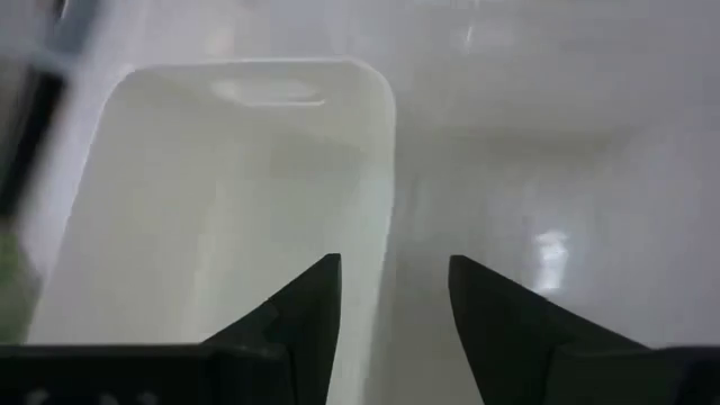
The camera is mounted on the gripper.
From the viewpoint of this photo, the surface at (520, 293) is 7.8 centimetres away.
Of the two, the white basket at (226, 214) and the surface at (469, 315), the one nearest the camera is the surface at (469, 315).
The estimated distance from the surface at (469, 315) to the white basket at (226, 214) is 18.2 centimetres.
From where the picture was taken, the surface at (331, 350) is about 8.8 centimetres away.
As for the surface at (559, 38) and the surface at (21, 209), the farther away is the surface at (21, 209).
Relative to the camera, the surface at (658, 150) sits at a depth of 17.9 centimetres.
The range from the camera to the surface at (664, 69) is 18.6 centimetres.
